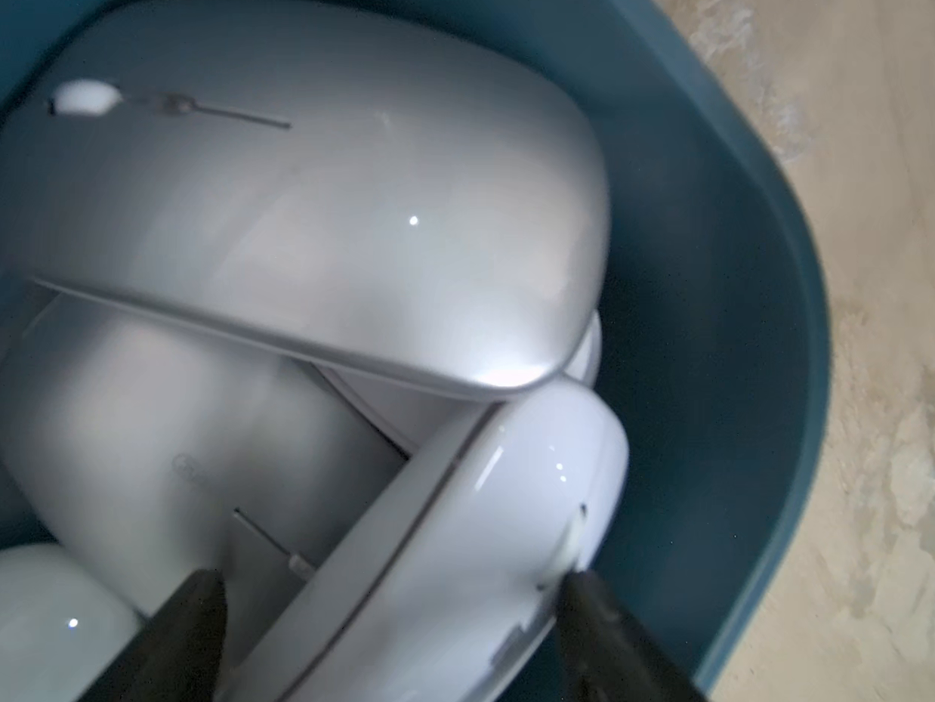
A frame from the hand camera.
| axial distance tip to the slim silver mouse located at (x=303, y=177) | 0.9 centimetres |
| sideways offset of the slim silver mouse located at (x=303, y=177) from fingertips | 1.3 centimetres to the left |
